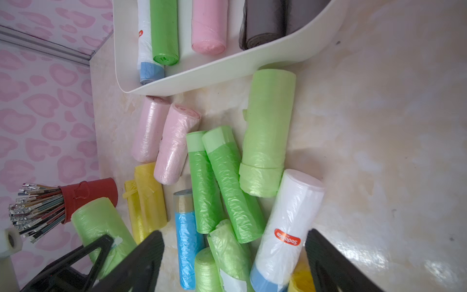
> If a radar at the camera scanned the scene, which of the red label at column 284, row 237 or the yellow roll at column 151, row 201 would give the shorter echo delay?
[A] the yellow roll [B] the red label
B
> If the arms must not cross, with one working from the image's left and the other from its right, which object goes to the right arm, the red label at column 284, row 237 or the yellow roll at column 151, row 201?
[A] the yellow roll [B] the red label
B
> Suppose wrapping paper unrolled sideways across the frame reached the yellow roll at column 151, row 201 first and the red label at column 284, row 237 second. Which edge, right or left, did it start at?
[A] left [B] right
A
> Suppose the picture were reflected as in a mirror. Where would the gripper sit relative to the pink roll at column 182, row 122, left or right?
[A] left [B] right
A
> Imagine walking toward the camera from a point far beyond both objects along its line of sight. Which would you reach second, the red label at column 284, row 237 or the pink roll at column 182, row 122?
[A] the red label [B] the pink roll
A
